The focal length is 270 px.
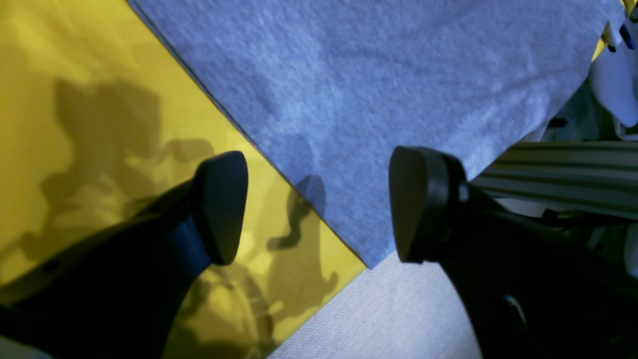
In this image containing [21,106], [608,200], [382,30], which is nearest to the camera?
[21,106]

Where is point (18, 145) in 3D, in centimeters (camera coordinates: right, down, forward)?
(-16.1, -1.9, 13.9)

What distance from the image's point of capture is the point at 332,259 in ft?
0.691

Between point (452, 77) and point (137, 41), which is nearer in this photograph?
point (137, 41)

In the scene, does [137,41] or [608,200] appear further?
[608,200]

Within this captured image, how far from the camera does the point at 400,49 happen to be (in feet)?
0.696

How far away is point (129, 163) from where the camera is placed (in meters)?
0.158

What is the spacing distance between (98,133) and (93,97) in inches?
0.77

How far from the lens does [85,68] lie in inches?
5.65

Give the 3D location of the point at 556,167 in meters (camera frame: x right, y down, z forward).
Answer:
(0.278, -0.018, 0.322)

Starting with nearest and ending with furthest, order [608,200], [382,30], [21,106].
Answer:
[21,106] → [382,30] → [608,200]

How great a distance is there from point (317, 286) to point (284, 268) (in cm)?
3.1

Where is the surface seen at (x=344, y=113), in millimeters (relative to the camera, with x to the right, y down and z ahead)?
(15, -51, 202)

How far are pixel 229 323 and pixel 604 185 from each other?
0.383 metres

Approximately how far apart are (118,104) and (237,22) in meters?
0.084

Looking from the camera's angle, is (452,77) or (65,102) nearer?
(65,102)

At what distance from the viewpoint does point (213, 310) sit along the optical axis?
0.611ft

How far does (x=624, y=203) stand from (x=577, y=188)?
0.040 metres

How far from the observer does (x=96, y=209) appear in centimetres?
15.6

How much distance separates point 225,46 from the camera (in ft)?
0.542

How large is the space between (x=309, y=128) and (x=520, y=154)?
327mm

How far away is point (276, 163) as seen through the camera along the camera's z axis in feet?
0.615

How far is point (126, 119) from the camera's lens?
154mm
